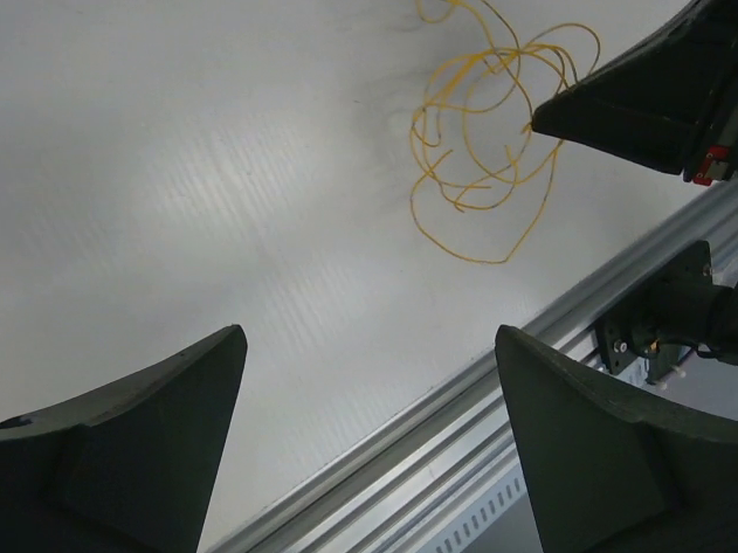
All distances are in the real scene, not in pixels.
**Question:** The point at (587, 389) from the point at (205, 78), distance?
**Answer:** 249 millimetres

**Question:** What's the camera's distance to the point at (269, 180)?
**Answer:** 277 millimetres

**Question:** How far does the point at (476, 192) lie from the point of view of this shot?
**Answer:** 352 millimetres

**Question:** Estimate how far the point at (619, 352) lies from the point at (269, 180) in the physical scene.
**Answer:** 393 millimetres

